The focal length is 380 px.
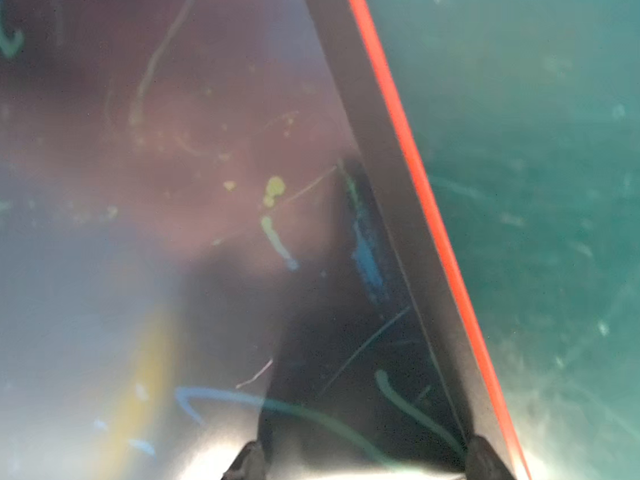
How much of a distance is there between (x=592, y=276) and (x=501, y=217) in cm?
2.6

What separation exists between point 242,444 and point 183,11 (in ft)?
0.327

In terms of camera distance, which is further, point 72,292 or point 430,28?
point 72,292

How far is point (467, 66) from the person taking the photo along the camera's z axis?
0.271ft

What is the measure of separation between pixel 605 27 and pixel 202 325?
0.116 metres

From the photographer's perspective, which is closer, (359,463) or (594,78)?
(594,78)

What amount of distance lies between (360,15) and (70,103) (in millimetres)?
71

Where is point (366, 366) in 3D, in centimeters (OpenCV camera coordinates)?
(1.2, 3.0, 9.7)

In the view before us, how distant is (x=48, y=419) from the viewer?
111 mm

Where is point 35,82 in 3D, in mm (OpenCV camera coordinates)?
(-66, -35, 98)

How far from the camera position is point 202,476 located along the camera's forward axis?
10.8cm

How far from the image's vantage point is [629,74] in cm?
7.8

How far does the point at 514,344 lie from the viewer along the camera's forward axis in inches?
3.58

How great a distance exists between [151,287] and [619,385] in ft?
0.390

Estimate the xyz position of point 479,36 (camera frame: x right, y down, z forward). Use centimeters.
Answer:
(3.6, -4.3, 8.1)

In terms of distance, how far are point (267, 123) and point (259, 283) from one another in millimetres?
36

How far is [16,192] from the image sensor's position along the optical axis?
10.3cm

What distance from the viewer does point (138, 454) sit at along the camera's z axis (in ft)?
0.359

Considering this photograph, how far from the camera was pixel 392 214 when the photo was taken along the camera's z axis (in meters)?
0.091

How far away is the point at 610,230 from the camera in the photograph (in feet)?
0.274
